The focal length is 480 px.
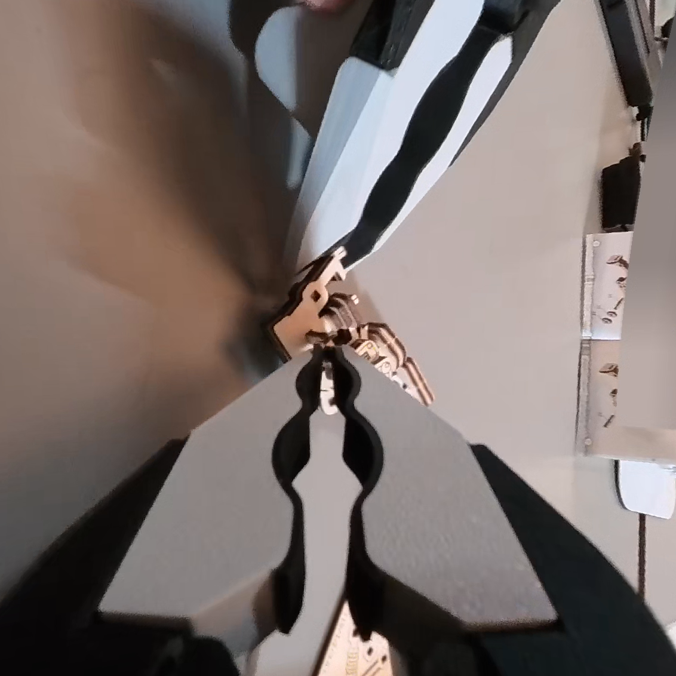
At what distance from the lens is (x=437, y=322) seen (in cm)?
24.7

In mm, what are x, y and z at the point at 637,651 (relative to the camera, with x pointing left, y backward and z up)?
(-38, -57, -40)

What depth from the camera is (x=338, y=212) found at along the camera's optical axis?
0.152 m

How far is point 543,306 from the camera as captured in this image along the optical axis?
335 mm

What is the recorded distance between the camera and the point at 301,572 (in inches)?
3.01

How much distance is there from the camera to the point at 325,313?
0.530 feet

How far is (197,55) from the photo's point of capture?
17.2 cm

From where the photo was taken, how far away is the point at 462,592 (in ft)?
0.209

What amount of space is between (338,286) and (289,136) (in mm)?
60

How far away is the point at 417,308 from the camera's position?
0.237m

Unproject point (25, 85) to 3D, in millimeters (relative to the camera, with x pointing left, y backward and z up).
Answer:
(82, -134, 65)

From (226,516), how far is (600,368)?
1.154 feet

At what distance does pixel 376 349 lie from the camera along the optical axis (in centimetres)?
17.2

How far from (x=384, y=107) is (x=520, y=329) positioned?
207mm

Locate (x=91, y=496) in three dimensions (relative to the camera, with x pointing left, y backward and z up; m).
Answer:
(0.067, -0.126, -0.044)
